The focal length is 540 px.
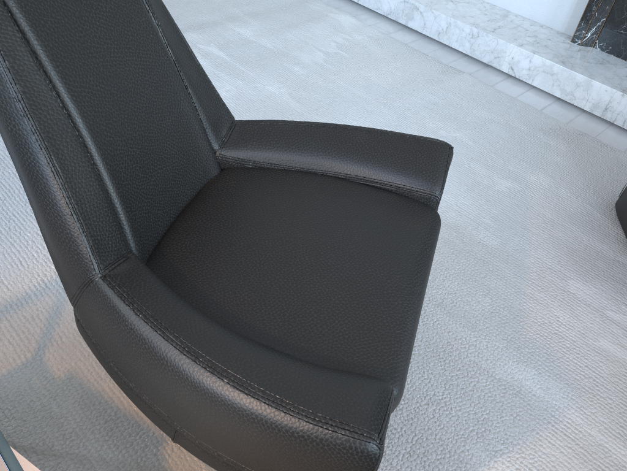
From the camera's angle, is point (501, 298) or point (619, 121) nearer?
point (501, 298)

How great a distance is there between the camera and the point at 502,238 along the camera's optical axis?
173 centimetres

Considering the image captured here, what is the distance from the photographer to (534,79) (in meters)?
2.52

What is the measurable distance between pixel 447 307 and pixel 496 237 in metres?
0.38

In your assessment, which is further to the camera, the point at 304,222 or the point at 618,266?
the point at 618,266

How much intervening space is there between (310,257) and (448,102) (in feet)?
5.03

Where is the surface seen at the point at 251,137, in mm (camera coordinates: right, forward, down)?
(-144, 1268, -179)

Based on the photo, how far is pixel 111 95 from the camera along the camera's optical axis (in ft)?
3.10

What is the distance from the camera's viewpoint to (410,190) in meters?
1.24

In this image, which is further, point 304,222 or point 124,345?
point 304,222

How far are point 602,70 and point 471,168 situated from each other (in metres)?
0.95

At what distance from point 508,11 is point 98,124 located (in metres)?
2.55

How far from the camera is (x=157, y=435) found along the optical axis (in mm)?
1132

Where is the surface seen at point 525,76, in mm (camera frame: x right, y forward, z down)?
(995, 2545, -640)

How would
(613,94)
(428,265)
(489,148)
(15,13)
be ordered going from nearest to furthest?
(15,13) < (428,265) < (489,148) < (613,94)

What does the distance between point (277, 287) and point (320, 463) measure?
336 millimetres

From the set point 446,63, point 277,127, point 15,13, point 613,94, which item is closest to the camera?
point 15,13

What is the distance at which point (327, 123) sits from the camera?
1312 millimetres

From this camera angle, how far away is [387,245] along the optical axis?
111 cm

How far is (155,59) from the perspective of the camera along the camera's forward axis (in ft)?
3.44

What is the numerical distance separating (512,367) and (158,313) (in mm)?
919

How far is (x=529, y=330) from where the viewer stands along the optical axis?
4.76 ft

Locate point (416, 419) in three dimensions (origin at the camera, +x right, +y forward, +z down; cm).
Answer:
(23, 122, 46)
